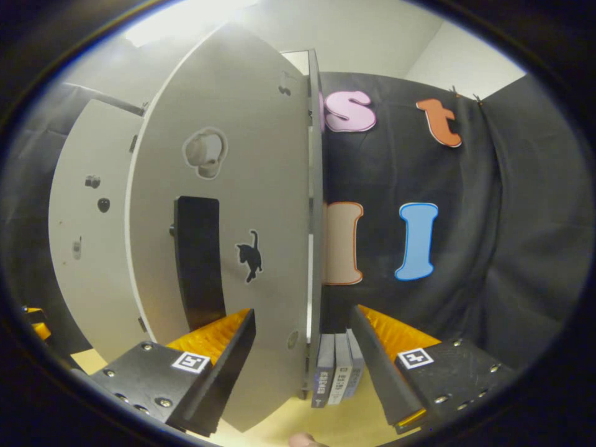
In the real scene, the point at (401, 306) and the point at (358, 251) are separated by thirty-three centimetres, point to point.
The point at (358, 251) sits sixty-four centimetres from the camera.
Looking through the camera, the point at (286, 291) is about twenty-six centimetres away.
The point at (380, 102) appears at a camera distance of fifty-nine centimetres.
